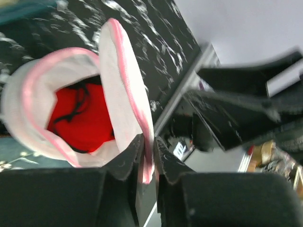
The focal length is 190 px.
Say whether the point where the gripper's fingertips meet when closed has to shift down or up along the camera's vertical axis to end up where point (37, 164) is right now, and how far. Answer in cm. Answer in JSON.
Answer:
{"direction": "down", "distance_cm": 5.9}

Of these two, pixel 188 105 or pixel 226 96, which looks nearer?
pixel 226 96

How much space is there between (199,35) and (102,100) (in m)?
0.46

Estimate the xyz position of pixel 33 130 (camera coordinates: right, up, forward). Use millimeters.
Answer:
(-156, -20, 240)

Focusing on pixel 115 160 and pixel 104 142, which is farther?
pixel 104 142

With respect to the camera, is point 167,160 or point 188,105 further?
point 188,105

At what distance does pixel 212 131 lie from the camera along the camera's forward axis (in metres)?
0.20

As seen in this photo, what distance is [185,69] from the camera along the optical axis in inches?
21.21

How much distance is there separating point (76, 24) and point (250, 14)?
0.44 metres

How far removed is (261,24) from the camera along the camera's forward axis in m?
0.49

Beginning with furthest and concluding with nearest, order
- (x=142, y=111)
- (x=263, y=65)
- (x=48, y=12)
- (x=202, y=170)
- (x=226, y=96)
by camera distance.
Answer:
(x=202, y=170) > (x=48, y=12) > (x=263, y=65) > (x=226, y=96) > (x=142, y=111)

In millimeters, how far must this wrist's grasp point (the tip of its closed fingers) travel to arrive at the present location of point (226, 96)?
90

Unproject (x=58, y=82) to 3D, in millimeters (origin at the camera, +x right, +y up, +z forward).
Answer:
(-130, 45, 254)

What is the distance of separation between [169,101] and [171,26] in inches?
7.90

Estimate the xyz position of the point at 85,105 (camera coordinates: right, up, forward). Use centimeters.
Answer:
(-10.1, 1.4, 27.8)

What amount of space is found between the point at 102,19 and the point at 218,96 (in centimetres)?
29.9

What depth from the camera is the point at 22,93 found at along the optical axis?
0.769ft

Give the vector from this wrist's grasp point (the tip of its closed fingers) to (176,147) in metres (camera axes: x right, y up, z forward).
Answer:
(0.072, -0.072, 0.375)

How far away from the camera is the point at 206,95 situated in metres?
0.19

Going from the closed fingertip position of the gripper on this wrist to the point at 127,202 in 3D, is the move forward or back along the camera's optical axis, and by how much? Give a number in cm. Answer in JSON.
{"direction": "back", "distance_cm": 8.9}

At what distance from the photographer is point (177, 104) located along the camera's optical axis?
0.51 metres

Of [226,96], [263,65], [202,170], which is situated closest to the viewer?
[226,96]

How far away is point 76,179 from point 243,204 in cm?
2.9

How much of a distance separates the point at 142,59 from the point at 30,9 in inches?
9.68

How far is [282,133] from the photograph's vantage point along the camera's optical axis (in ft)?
0.54

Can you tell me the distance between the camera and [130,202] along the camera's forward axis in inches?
2.80

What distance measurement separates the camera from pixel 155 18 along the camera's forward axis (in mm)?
454
